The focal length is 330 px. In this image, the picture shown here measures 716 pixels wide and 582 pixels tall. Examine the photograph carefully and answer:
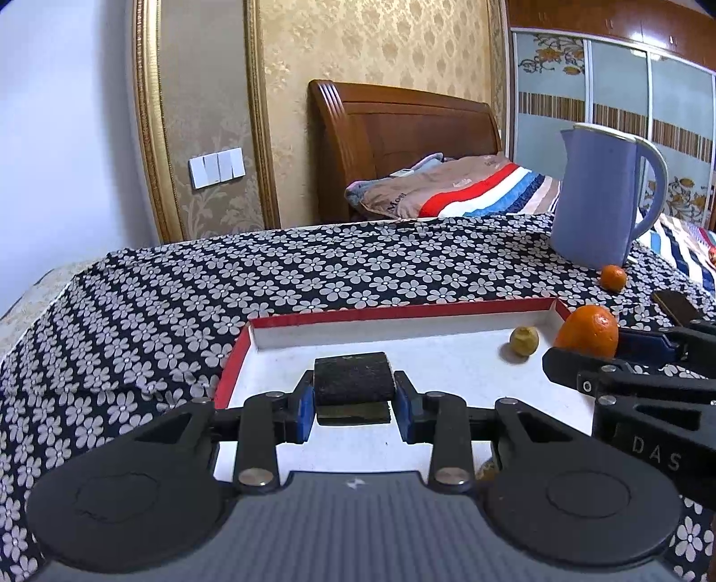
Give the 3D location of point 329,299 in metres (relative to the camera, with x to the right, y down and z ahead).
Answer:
(-0.030, 0.002, 0.398)

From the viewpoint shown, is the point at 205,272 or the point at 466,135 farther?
the point at 466,135

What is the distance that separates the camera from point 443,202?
3.420 ft

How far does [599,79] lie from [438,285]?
3.47 metres

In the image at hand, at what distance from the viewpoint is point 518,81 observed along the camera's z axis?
2626 mm

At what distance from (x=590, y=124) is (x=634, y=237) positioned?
8.16 inches

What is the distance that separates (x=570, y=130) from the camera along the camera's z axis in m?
0.42

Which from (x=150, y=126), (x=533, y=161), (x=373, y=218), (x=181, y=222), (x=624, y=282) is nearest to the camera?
(x=624, y=282)

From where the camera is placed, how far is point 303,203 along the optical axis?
3.980ft

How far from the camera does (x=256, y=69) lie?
82.0 centimetres

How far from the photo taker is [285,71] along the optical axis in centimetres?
95.6

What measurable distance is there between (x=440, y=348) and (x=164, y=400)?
0.26 m

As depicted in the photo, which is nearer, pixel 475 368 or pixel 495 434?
pixel 495 434

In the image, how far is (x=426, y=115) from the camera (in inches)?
59.33

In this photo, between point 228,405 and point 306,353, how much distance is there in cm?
9.5

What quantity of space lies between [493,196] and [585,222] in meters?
0.94

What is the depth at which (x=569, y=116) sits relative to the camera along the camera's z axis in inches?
96.10

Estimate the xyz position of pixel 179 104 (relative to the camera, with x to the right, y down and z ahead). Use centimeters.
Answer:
(-47.7, -52.7, 71.2)

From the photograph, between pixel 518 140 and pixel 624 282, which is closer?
pixel 624 282

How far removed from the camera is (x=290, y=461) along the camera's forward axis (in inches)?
8.36

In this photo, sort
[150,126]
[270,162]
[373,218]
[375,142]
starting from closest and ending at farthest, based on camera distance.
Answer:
1. [150,126]
2. [270,162]
3. [373,218]
4. [375,142]

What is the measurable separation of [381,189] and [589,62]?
301.5 cm

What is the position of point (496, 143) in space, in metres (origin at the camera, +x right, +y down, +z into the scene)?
(1.107, -1.198, 2.240)
